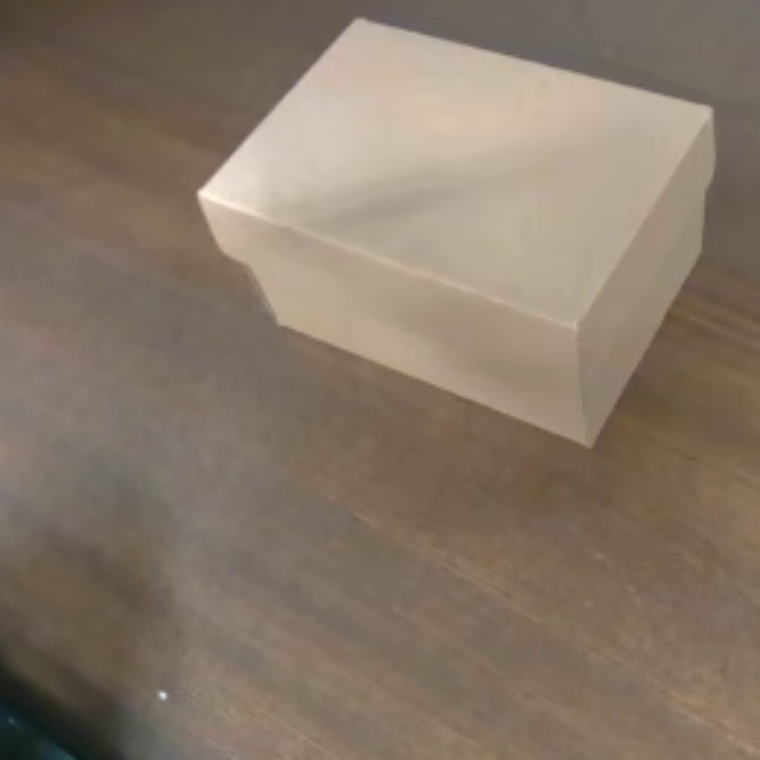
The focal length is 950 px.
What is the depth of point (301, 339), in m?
0.51
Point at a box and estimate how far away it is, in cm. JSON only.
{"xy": [455, 205], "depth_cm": 40.8}
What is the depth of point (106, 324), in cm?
53.9
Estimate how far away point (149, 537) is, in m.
0.46
